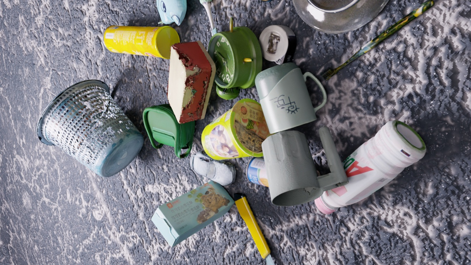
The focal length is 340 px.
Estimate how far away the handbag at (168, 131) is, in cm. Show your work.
Opposite edges: (146, 108), (186, 156)
Physical size parallel to the image plane ≈ 15.1 cm
Apparent size = sqrt((186 - 146)^2 + (156 - 108)^2) = 62 px
Depth = focal length * physical size / apparent size = 340 * 15.1 / 62 = 82.8 cm
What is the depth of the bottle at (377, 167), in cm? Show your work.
Opposite edges: (315, 205), (416, 131)
Physical size parallel to the image plane ≈ 19.8 cm
Apparent size = sqrt((416 - 315)^2 + (205 - 131)^2) = 125 px
Depth = focal length * physical size / apparent size = 340 * 19.8 / 125 = 53.9 cm
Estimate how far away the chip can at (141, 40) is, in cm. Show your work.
Opposite edges: (103, 40), (180, 41)
Physical size parallel to the image plane ≈ 18.4 cm
Apparent size = sqrt((180 - 103)^2 + (41 - 40)^2) = 77 px
Depth = focal length * physical size / apparent size = 340 * 18.4 / 77 = 81.2 cm
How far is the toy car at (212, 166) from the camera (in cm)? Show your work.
Opposite edges: (189, 160), (235, 177)
Physical size parallel to the image plane ≈ 11.2 cm
Apparent size = sqrt((235 - 189)^2 + (177 - 160)^2) = 49 px
Depth = focal length * physical size / apparent size = 340 * 11.2 / 49 = 77.7 cm
